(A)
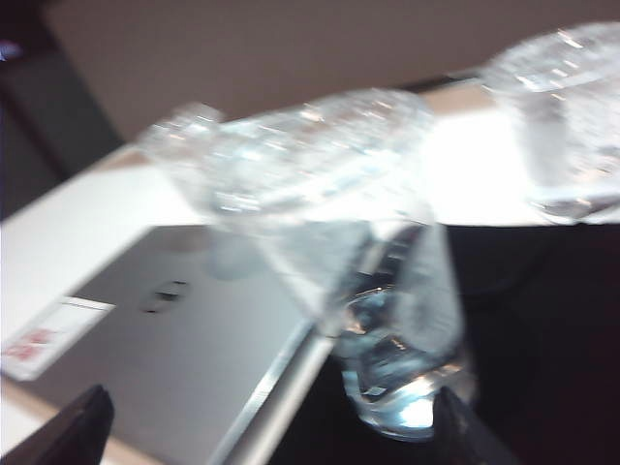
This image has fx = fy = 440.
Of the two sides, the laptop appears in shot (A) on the left.
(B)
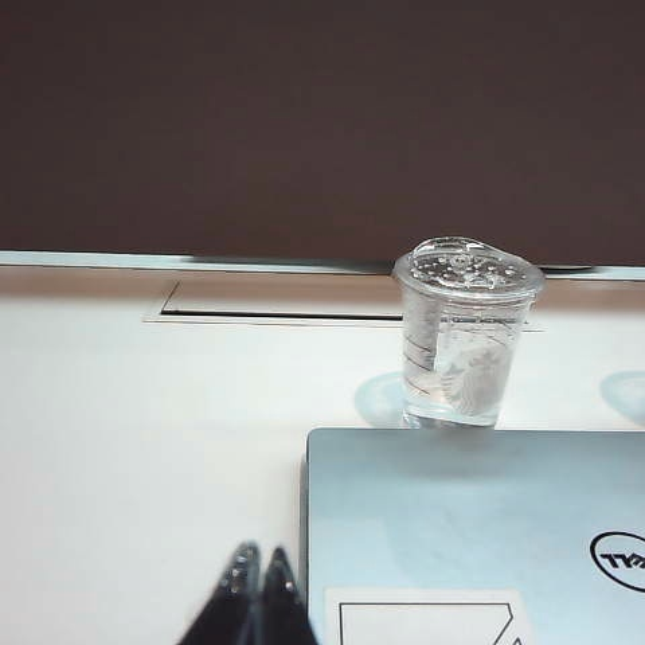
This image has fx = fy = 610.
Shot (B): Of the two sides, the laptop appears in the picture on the right.
